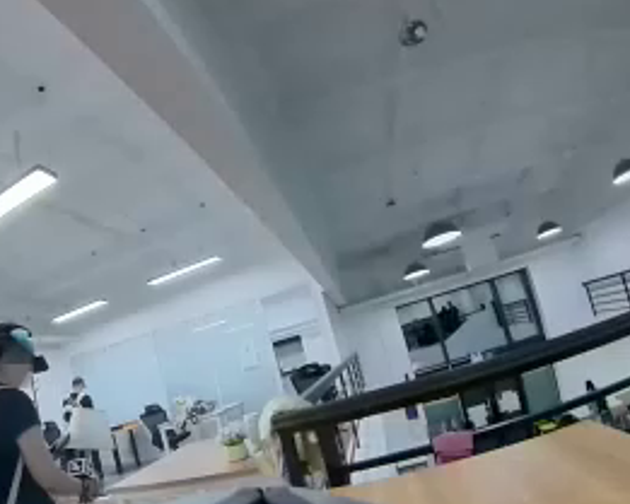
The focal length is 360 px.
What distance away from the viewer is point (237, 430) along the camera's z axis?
5.512ft

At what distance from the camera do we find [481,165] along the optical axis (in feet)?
17.531

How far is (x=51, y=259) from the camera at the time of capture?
469.3 centimetres

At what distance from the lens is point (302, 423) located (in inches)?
46.15

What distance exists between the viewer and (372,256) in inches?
268.75

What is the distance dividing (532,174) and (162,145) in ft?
18.603

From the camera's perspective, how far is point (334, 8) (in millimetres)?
2549

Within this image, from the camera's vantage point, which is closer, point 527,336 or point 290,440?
point 290,440

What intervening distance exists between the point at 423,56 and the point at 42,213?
4.476 meters

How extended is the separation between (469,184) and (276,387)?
175.40 inches

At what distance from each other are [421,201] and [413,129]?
6.078ft

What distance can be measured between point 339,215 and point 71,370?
18.153ft

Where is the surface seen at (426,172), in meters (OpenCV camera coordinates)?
(1.578, -1.145, 5.200)

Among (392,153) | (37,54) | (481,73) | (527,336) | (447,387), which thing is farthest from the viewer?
(527,336)

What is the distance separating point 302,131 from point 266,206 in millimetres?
1789

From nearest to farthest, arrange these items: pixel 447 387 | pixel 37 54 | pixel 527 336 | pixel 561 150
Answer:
1. pixel 447 387
2. pixel 37 54
3. pixel 561 150
4. pixel 527 336

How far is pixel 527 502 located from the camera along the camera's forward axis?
24.96 inches

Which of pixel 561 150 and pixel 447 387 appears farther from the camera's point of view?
pixel 561 150

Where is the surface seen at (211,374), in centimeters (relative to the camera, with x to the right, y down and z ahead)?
(-167.0, 198.6, 549.0)

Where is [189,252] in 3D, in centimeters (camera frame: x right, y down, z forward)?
(-206.0, -3.4, 578.9)

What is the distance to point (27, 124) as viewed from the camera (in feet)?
8.480

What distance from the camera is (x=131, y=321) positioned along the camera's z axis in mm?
5843

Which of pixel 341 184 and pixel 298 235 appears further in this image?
pixel 341 184
